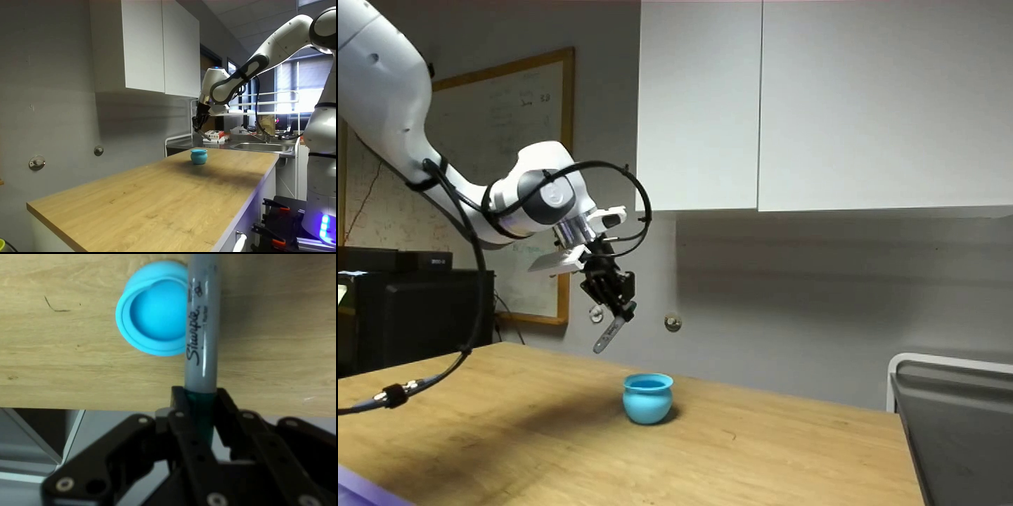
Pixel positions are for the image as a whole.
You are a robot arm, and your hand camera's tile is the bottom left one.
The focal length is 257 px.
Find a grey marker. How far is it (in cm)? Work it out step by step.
Pixel: (201, 331)
Opposite edges: (186, 322), (219, 324)
Apparent span = √((219 − 186)² + (324 − 322)²) = 33 px
Physical span ≈ 1.9 cm
Distance from the camera = focal length × physical span ÷ apparent span = 257 × 1.9 ÷ 33 = 14.8 cm
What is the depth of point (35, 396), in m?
0.574
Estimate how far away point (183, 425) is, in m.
0.117
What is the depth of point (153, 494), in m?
0.082
